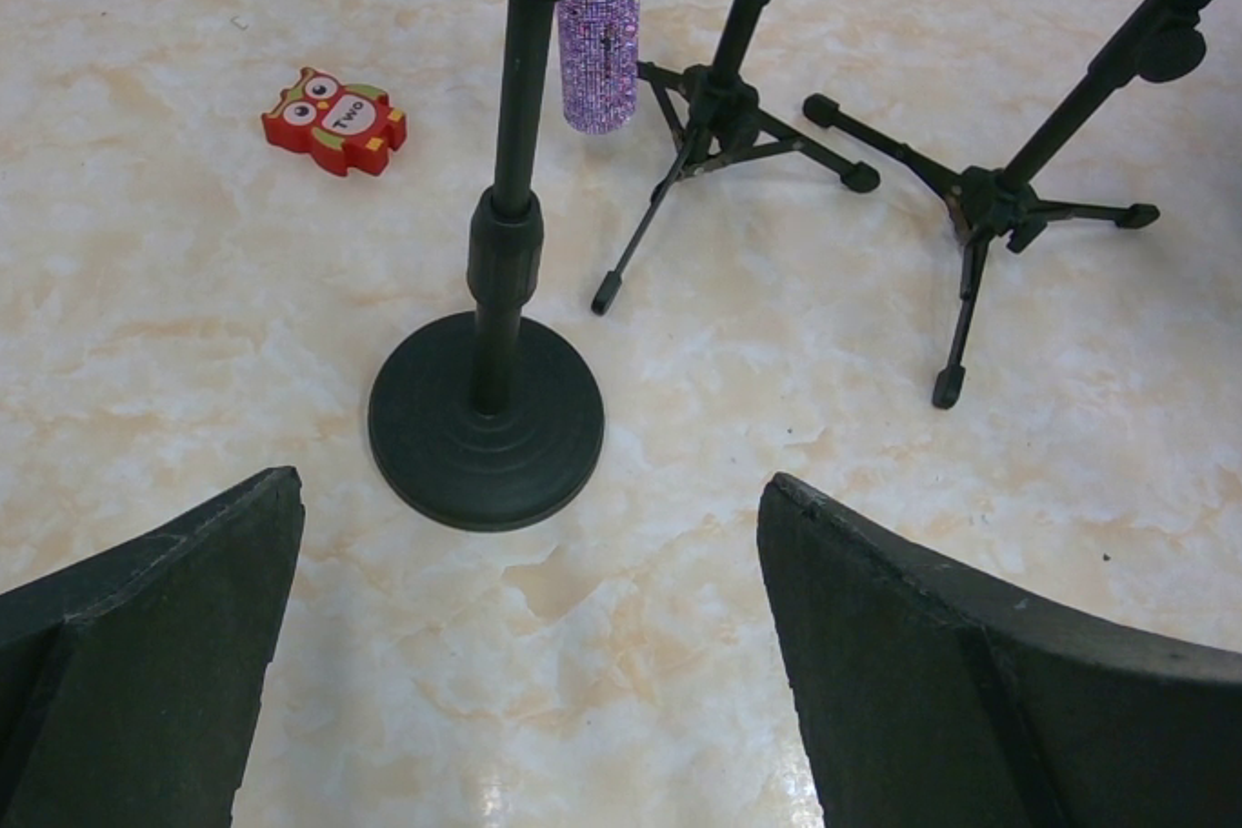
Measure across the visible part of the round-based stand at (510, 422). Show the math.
Actual span ≈ 10.7 cm
Endpoints: (370, 422), (602, 422)
Apparent span = 602 − 370 = 232 px
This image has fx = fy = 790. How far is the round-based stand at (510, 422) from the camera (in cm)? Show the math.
Depth = focal length × actual span ÷ apparent span = 790 × 10.7 ÷ 232 = 36.4 cm
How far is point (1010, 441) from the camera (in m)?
0.395
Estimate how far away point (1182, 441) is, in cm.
40.4
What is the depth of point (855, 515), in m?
0.117
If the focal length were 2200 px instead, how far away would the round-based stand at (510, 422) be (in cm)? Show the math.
Depth = focal length × actual span ÷ apparent span = 2200 × 10.7 ÷ 232 = 101.5 cm
